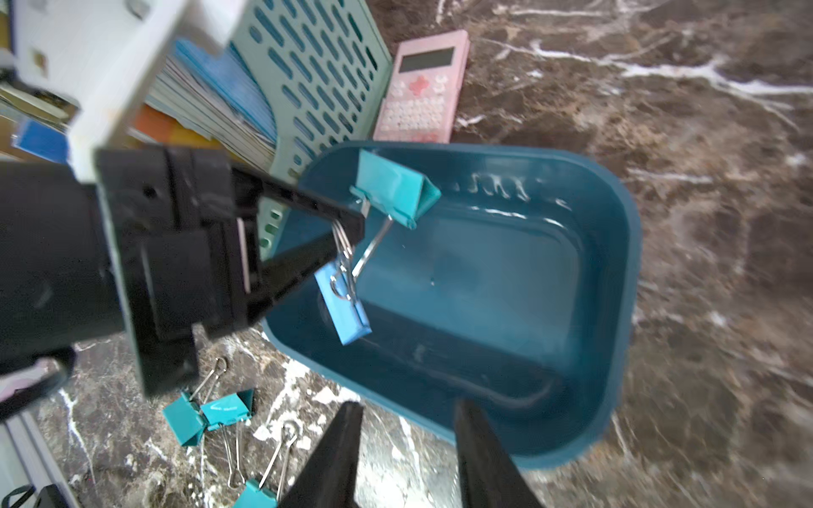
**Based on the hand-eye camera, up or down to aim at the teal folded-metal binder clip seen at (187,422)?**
down

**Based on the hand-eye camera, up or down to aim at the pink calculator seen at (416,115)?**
up

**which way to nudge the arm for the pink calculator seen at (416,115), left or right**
right

